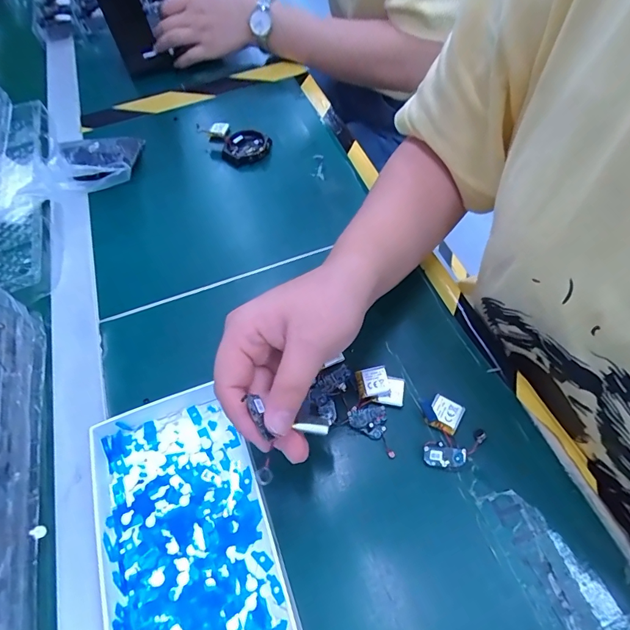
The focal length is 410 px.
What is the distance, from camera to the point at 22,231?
40.7cm

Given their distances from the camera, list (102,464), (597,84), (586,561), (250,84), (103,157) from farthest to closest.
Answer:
(250,84) > (103,157) > (102,464) > (586,561) > (597,84)

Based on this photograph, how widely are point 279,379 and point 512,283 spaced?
163 mm

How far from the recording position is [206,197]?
1.527 ft

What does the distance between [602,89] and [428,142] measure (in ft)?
0.455

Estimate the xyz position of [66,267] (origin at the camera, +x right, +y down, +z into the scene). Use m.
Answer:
(-0.234, -0.045, 0.383)

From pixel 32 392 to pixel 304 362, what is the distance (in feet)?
0.761

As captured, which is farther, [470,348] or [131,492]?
[470,348]

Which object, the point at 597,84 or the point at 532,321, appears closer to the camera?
the point at 597,84

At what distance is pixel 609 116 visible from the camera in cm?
19.1

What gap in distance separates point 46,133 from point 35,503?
1.341 feet

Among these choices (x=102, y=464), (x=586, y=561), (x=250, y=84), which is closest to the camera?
(x=586, y=561)

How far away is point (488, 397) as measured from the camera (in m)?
0.296

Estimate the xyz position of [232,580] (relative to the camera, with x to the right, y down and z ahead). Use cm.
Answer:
(-5.0, 16.2, 24.7)

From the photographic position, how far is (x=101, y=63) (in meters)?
0.584

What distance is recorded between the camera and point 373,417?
291 mm

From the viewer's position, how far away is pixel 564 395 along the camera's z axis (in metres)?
0.270

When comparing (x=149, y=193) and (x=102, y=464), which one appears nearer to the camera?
(x=102, y=464)

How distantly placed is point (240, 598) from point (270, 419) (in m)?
0.120

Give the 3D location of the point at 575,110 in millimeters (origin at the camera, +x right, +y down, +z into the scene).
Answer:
(132, -104, 205)

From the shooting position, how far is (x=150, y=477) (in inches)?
10.96

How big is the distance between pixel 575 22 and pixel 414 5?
34.7 cm

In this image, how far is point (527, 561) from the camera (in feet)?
0.806
